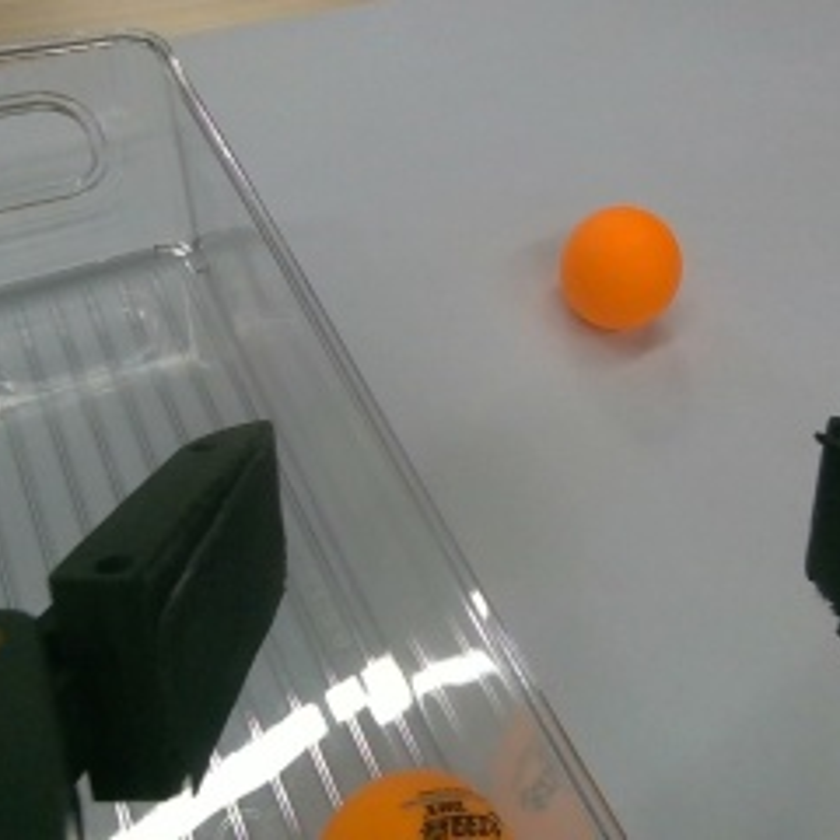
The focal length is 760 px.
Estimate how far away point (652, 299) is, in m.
0.242
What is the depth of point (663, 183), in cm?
31.2
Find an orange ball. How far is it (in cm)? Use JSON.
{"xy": [624, 257], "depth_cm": 23.6}
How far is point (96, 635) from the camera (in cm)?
6.4
